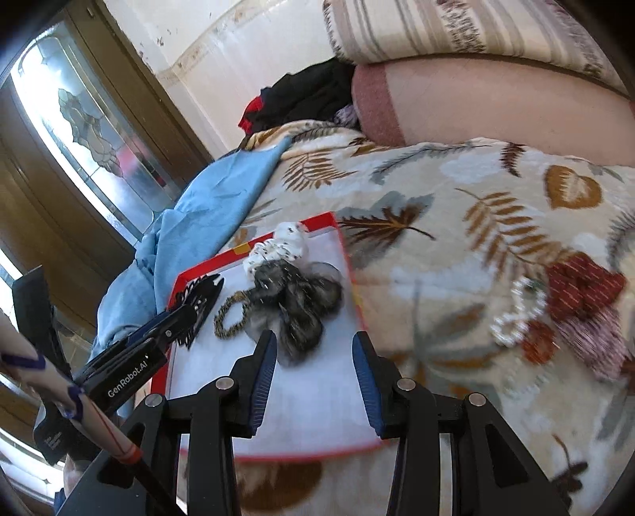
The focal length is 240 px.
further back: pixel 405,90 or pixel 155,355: pixel 405,90
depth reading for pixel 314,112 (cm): 52.9
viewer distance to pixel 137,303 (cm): 33.9
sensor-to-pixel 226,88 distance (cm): 76.6
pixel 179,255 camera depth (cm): 41.9
